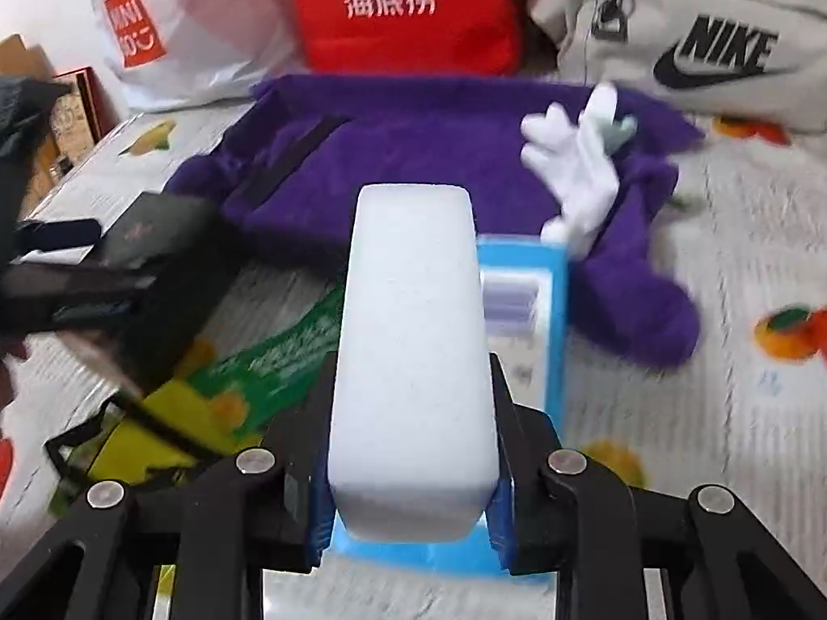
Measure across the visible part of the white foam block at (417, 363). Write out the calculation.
True size ≈ 2.8 cm
Opposite edges: (337, 363), (488, 363)
Size in pixels = 488 - 337 = 151 px
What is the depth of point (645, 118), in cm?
34.8
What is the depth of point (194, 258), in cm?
28.6
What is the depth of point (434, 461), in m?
0.078
